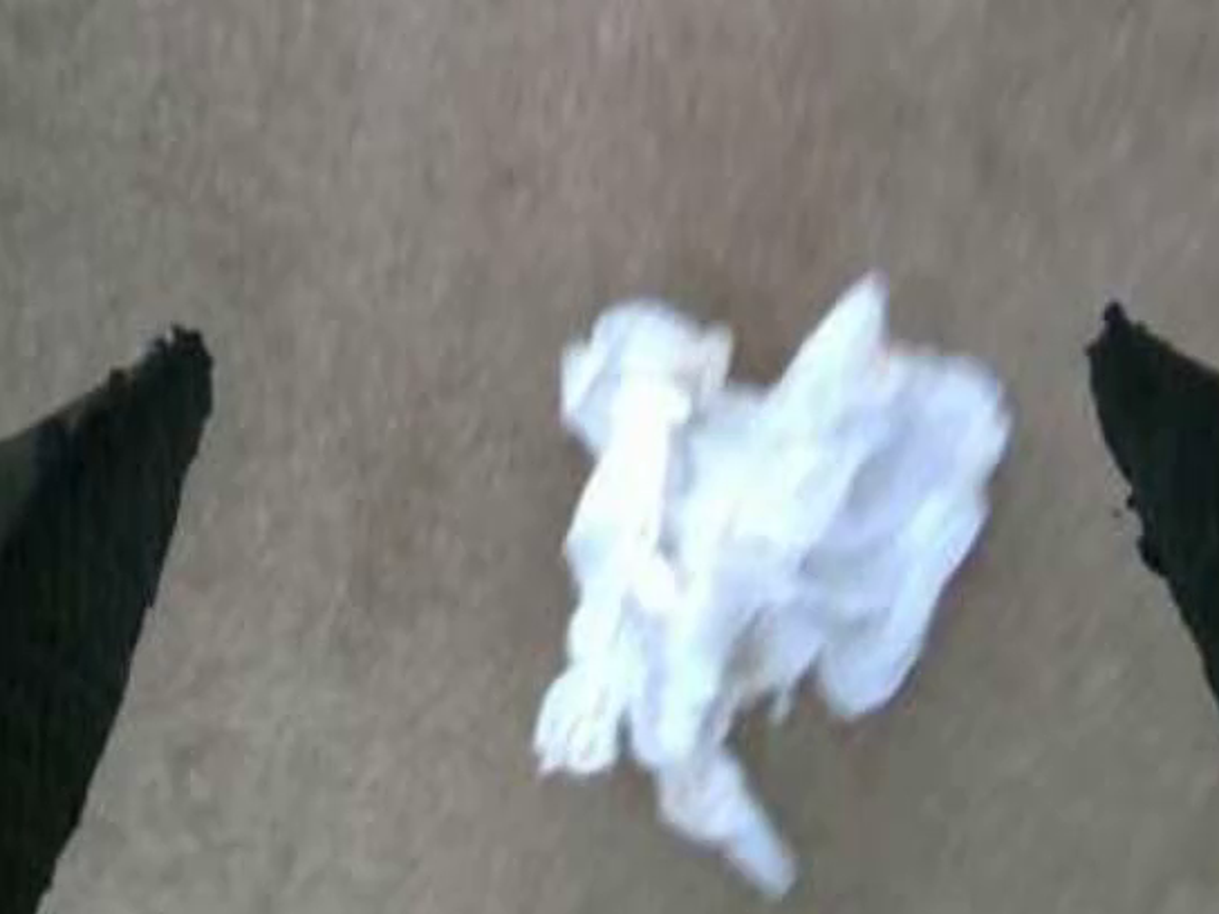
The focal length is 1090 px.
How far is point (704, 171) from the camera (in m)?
0.238
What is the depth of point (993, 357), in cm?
22.4
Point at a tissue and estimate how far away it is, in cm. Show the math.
Location: (758, 554)
Endpoints: (587, 456), (923, 639)
Span in pixels = √((923 − 587)² + (639 − 456)²) = 383 px
Real span ≈ 7.2 cm
Depth = focal length × real span / span in pixels = 1090 × 7.2 / 383 = 20.5 cm
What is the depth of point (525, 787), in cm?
23.3
